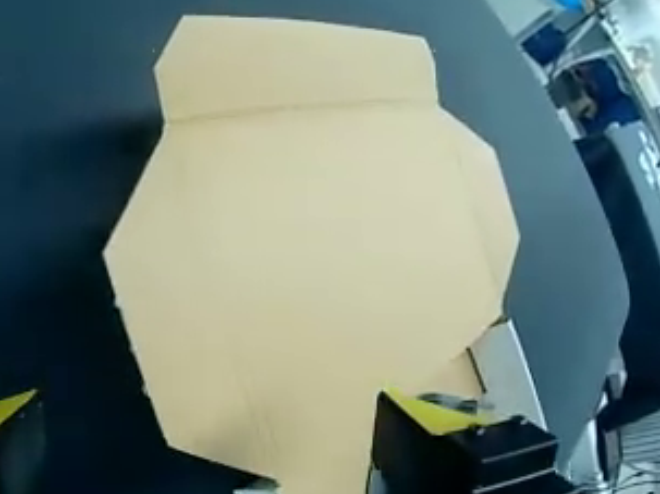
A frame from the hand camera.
Q: Tell me if the spot at pixel (x=157, y=445) is farther away than the spot at pixel (x=72, y=9). Return a boolean.
A: false
Q: If I drew a straight line from the spot at pixel (x=591, y=294) to the spot at pixel (x=336, y=408), how long would it be (centimetres)?
A: 46.4
Q: What is the distance between the spot at pixel (x=157, y=445) and the spot at pixel (x=72, y=9), measured point to point (centimetres)?
A: 24.4
